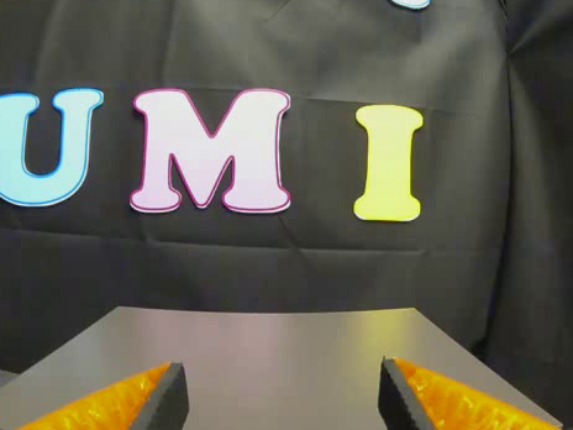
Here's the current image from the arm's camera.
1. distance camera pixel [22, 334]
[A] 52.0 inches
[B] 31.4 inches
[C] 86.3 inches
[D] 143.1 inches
[B]
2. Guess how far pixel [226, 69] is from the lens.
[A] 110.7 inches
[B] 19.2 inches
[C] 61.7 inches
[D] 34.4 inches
[D]
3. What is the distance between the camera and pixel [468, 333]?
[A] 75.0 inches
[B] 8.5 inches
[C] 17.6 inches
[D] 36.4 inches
[D]
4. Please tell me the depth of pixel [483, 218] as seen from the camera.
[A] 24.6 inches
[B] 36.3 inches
[B]
